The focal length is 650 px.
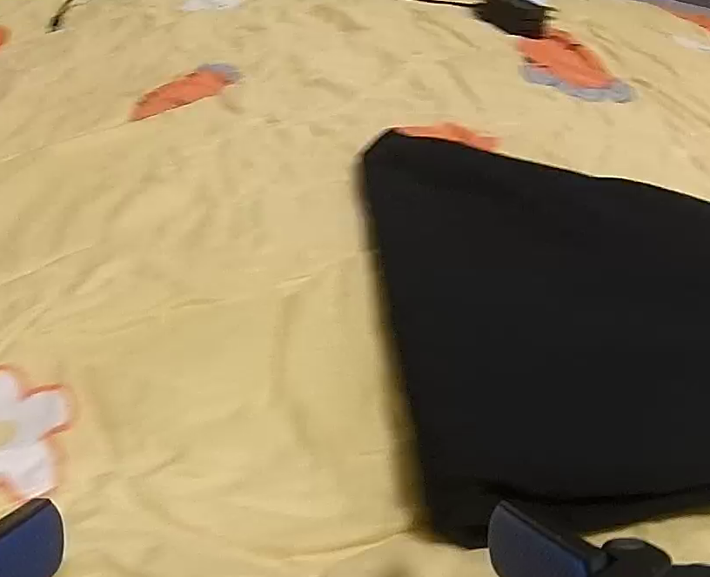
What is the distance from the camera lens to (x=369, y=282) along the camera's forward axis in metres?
0.299

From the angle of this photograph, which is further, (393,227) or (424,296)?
(393,227)

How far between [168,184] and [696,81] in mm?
548

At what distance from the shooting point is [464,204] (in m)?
0.326

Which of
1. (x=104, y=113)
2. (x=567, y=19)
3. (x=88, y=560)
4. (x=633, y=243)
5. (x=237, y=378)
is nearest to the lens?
(x=88, y=560)

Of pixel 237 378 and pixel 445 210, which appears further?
pixel 445 210

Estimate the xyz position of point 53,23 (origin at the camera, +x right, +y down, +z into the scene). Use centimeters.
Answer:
(-30.7, -28.7, 59.2)

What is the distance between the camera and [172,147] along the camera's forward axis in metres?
0.384

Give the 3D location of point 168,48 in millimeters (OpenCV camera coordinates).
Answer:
(-156, -212, 522)

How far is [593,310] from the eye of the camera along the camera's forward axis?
276 mm

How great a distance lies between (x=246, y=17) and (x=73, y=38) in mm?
168

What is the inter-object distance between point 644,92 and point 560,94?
10.2cm

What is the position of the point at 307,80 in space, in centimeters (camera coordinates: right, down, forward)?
(-3.3, -15.8, 47.4)

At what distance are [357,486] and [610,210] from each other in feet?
0.664

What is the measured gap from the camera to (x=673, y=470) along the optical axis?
0.198 meters

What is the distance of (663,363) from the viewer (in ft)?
0.818

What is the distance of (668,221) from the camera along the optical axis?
1.041ft

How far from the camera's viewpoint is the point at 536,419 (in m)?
0.219

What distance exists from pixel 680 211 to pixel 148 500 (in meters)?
0.301

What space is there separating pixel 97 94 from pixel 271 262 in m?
0.248

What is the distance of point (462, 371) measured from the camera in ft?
0.794

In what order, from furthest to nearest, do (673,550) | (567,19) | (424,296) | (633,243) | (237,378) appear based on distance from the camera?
1. (567,19)
2. (633,243)
3. (424,296)
4. (237,378)
5. (673,550)
